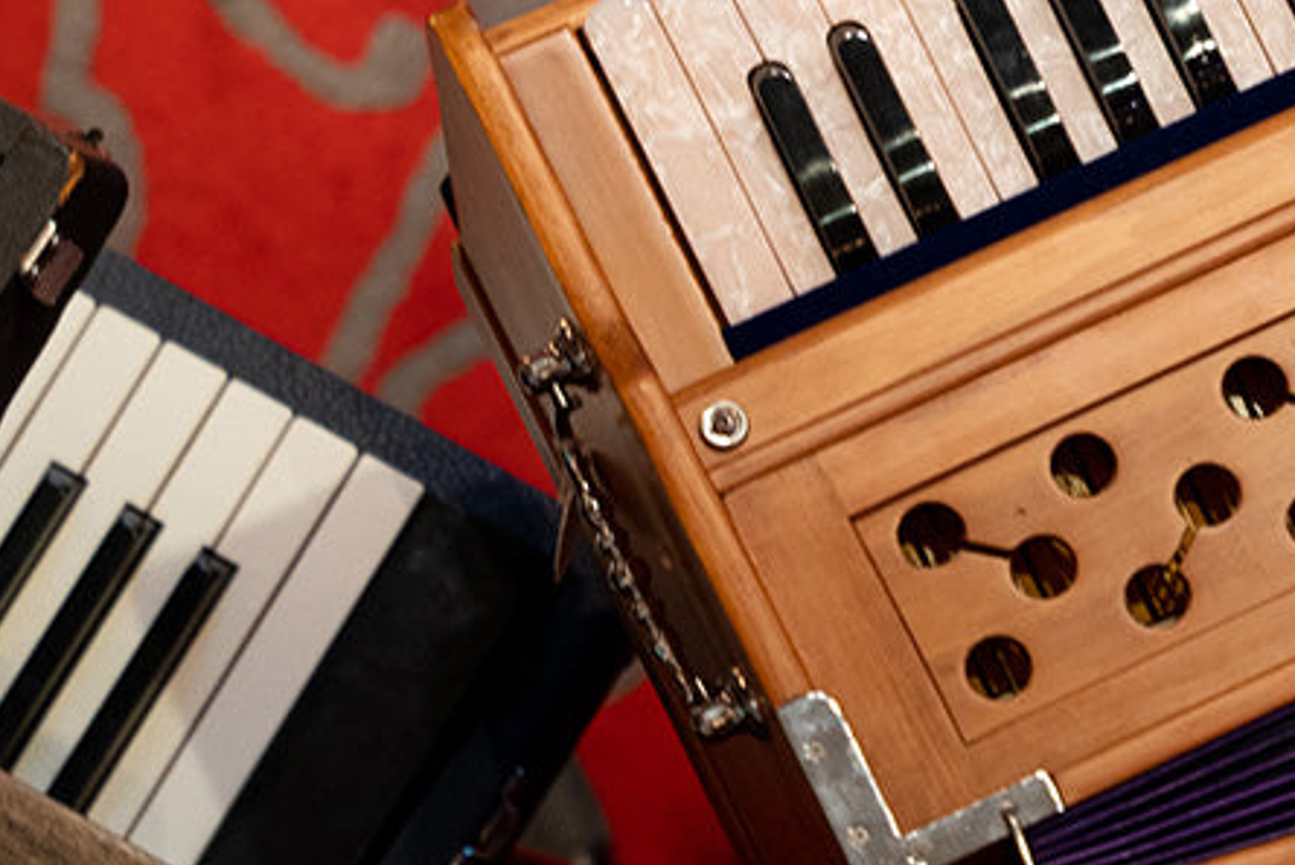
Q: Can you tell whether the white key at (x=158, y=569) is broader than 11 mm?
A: Yep.
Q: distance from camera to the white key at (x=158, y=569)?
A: 138.3 cm.
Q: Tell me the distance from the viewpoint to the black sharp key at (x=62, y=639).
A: 137.5 cm.
